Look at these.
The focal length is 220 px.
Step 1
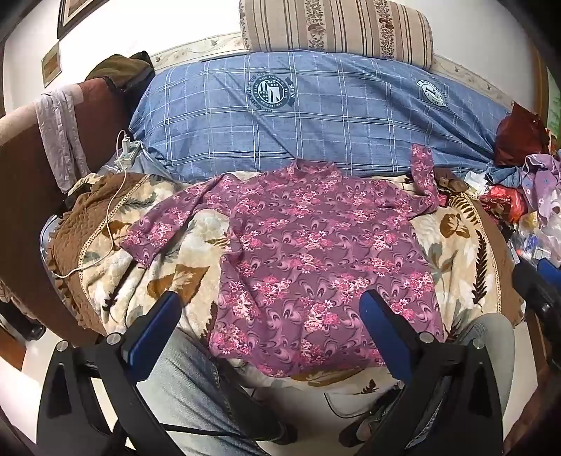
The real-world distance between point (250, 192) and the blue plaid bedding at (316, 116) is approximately 12.6 inches.
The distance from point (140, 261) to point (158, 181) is 11.4 inches.
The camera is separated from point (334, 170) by 24.7 inches.
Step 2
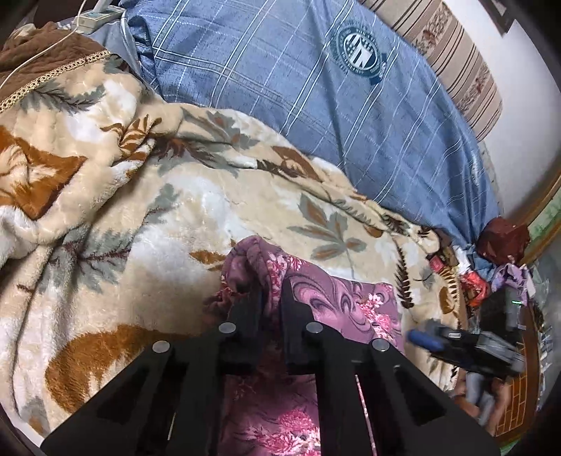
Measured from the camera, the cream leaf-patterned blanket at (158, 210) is 6.7 inches away.
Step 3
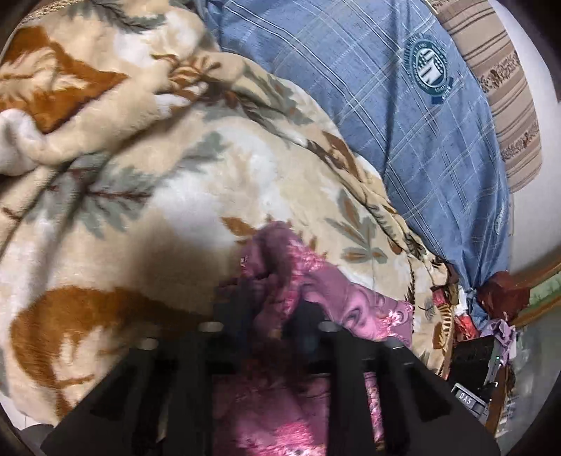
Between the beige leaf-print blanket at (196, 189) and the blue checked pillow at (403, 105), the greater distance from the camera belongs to the blue checked pillow.
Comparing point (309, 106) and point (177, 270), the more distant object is point (309, 106).
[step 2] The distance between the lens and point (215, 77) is 12.7 inches.
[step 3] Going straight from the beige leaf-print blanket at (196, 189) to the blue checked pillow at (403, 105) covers 17.1 inches.
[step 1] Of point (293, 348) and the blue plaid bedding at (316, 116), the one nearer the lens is point (293, 348).
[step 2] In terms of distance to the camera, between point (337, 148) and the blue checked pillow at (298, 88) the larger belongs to point (337, 148).
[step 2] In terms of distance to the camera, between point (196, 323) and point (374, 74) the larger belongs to point (374, 74).
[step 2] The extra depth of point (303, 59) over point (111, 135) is 6.6 inches.
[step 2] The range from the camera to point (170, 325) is 5.6 inches.
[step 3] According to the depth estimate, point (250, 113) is 8.8 inches from the camera.
